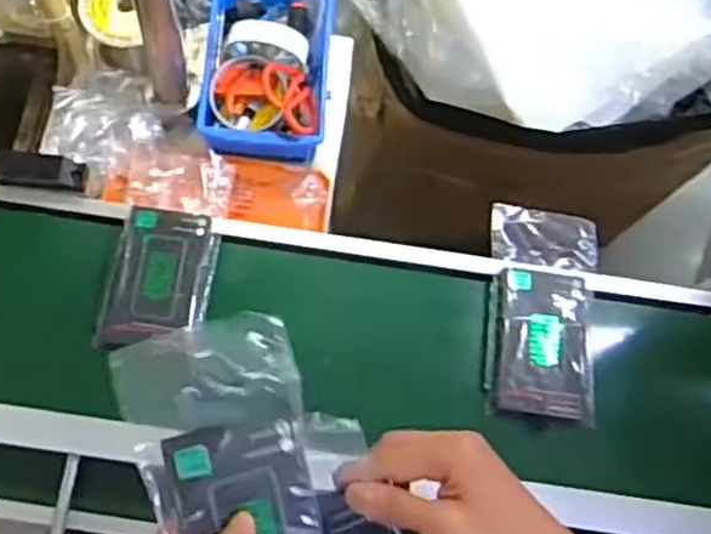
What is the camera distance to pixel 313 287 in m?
0.821

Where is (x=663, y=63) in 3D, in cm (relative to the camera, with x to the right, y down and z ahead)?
(41.1, -27.5, 109.4)

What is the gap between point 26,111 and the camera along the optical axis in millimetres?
827

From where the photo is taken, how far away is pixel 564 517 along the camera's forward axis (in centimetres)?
69.4

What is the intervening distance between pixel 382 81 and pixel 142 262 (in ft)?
1.700

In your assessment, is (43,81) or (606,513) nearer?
(606,513)

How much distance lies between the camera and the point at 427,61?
1.083 meters

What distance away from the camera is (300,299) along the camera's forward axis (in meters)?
0.825

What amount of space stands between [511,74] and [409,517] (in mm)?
744

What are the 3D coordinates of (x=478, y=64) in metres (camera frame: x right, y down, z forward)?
(0.161, -0.270, 1.057)

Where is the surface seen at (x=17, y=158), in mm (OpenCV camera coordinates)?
(-324, -104, 721)

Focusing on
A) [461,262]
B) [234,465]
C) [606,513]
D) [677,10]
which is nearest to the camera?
[234,465]

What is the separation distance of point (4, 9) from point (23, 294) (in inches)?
11.83

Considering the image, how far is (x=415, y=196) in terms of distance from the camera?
4.034 ft

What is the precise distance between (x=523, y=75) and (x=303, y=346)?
49.2 centimetres

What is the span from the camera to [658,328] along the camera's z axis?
32.21 inches

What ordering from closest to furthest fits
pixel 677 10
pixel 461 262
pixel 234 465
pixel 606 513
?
pixel 234 465 < pixel 606 513 < pixel 461 262 < pixel 677 10

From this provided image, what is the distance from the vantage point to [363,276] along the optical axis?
801 mm

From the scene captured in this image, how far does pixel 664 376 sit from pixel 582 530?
0.221 m

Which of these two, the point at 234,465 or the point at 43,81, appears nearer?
the point at 234,465

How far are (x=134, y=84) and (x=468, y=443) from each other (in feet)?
1.839

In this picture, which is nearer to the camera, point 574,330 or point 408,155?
point 574,330

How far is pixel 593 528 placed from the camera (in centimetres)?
68.1
